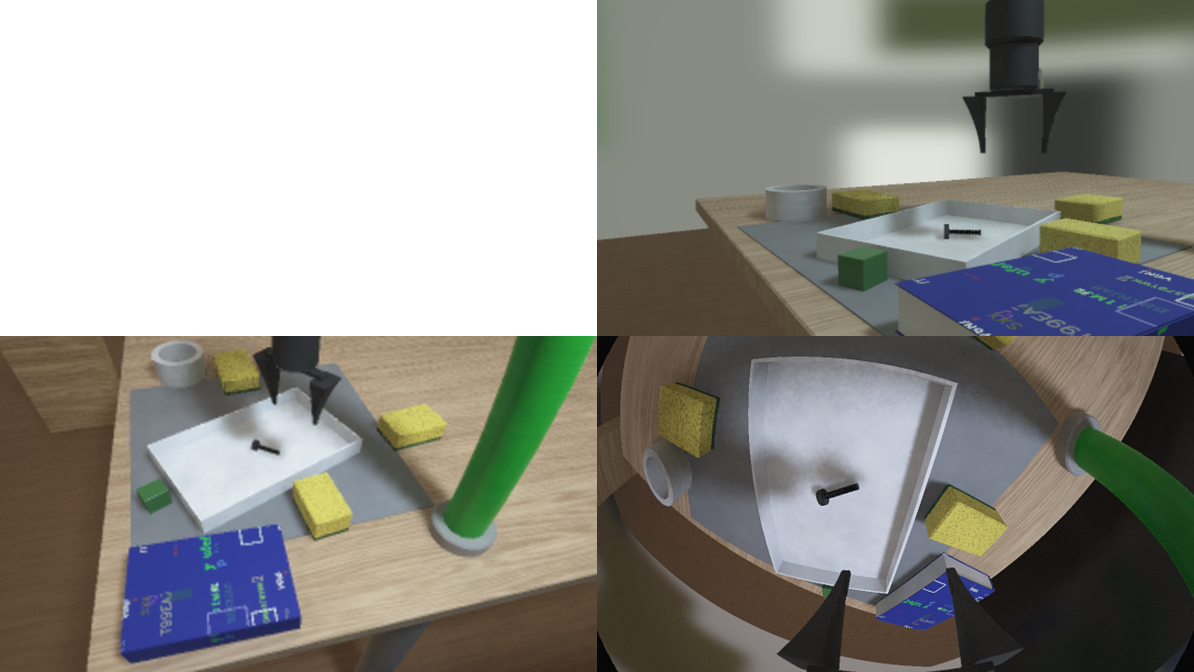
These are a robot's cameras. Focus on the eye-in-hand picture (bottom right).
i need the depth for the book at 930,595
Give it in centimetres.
Roughly 29.8 cm
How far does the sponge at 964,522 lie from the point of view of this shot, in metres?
Roughly 0.209 m
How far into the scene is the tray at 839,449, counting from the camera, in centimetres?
Roughly 20.0 cm
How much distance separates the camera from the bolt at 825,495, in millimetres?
Roughly 216 mm
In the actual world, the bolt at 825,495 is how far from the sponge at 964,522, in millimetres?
Roughly 154 mm
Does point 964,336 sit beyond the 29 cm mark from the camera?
No
